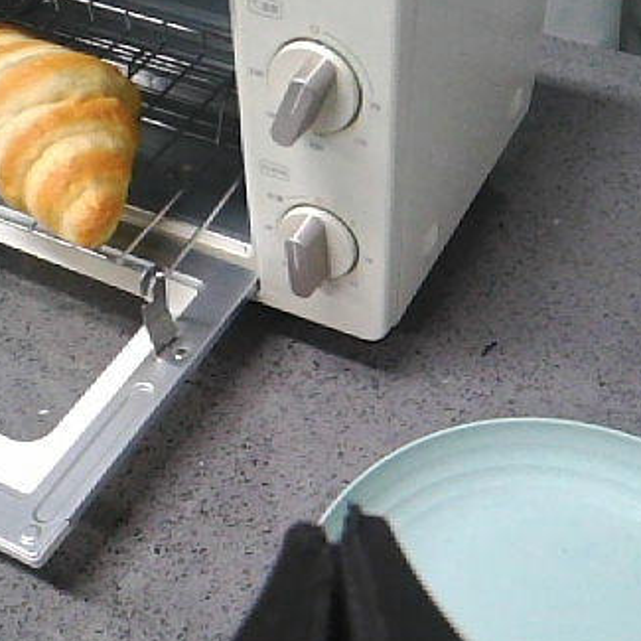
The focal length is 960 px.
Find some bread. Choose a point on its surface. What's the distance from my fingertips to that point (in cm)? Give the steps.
Where the fingertips would meet: pixel (350, 594), depth ≈ 11.7 cm
Bread: pixel (46, 115), depth ≈ 39.7 cm
Ahead = object depth - fingertip depth = 39.7 - 11.7 = 28.0 cm
Right of the fingertips ≈ -12.3 cm
Down from the fingertips ≈ -12.0 cm
Distance = sqrt(ahead^2 + right^2 + down^2) = sqrt(28.0^2 + (-12.3)^2 + (-12.0)^2) = 32.9 cm
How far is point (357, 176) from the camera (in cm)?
36.5
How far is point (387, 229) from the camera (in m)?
0.379
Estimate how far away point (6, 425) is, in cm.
43.1
